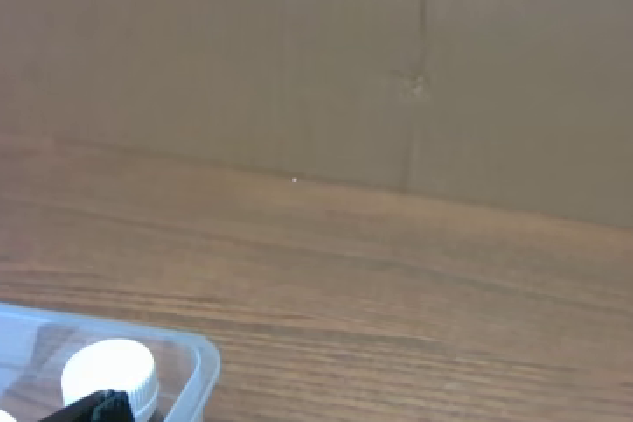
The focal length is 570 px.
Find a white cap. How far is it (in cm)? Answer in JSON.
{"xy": [111, 365], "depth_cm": 20.2}
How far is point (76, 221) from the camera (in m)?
0.53
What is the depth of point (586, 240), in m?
0.58
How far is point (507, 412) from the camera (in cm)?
35.6
